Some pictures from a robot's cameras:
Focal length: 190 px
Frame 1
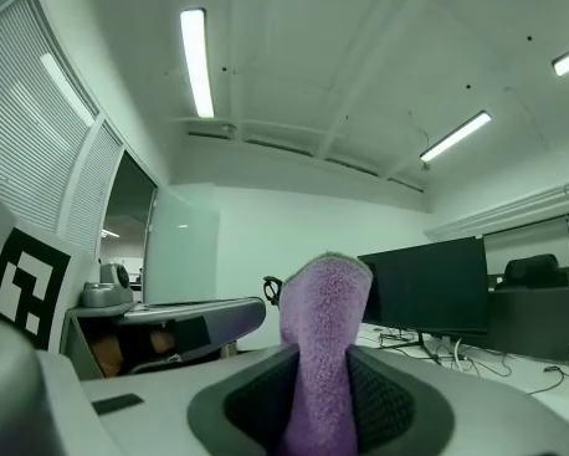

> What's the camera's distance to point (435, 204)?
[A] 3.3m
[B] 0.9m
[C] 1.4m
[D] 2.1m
A
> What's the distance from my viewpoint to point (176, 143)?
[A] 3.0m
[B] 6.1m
A
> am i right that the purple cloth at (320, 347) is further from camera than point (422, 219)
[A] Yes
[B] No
B
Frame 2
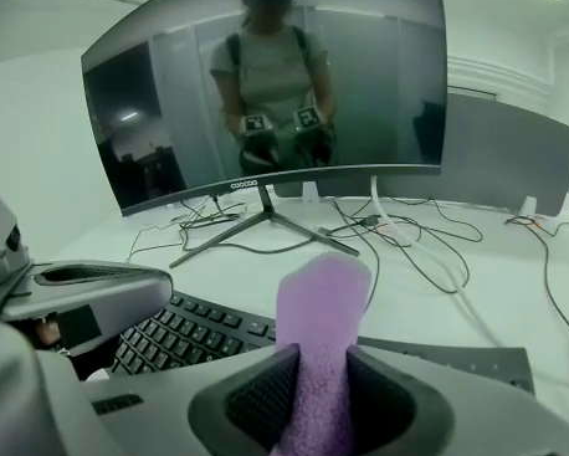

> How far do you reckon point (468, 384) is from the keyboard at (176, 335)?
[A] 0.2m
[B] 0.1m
A
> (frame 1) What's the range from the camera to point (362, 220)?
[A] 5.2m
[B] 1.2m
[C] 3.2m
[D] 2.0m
C
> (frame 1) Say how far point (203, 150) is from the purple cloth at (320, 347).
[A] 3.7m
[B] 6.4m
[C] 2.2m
A
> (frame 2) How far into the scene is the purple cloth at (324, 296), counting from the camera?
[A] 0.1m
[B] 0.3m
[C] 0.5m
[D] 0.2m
A
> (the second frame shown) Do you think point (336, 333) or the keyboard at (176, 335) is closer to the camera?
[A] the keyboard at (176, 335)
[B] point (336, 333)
B
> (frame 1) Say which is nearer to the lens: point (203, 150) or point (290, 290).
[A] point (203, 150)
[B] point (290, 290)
B
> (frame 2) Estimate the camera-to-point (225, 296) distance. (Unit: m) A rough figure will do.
0.2m
